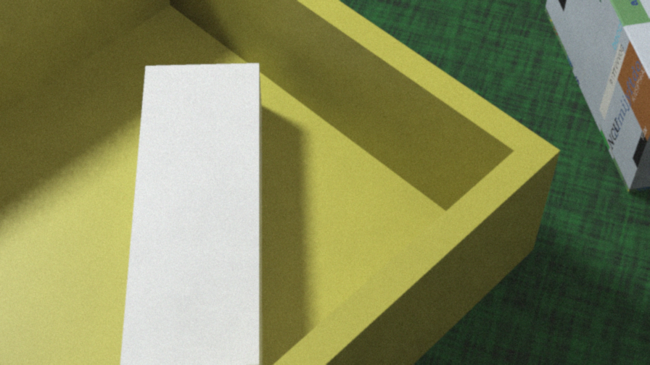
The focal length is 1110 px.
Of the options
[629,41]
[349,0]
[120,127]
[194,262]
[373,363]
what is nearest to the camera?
[373,363]

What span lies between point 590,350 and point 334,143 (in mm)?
163

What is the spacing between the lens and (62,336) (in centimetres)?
49.3

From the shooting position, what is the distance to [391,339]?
1.459 feet

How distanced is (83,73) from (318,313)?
19.4 cm

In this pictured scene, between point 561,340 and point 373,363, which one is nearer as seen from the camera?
point 373,363

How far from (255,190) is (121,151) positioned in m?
0.091

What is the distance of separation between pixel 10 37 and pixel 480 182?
24.6 cm

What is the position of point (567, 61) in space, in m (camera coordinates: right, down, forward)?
(0.131, -0.065, 0.600)

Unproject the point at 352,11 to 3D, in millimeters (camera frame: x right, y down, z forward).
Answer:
(13, -80, 516)

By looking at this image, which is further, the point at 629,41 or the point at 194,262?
the point at 629,41

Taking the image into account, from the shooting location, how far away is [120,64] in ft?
1.947

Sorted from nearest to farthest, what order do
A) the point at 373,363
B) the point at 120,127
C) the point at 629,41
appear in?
the point at 373,363
the point at 629,41
the point at 120,127

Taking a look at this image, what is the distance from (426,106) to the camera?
49.5 cm

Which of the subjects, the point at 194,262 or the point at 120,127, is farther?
the point at 120,127

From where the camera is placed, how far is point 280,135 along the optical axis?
564 millimetres

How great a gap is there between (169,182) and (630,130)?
0.220 meters

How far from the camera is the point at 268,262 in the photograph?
1.697 feet

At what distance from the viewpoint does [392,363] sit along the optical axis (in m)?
0.465

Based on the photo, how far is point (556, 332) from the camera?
499 millimetres

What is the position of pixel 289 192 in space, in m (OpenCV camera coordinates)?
(-0.018, 0.005, 0.542)

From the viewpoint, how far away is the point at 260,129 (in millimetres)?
540
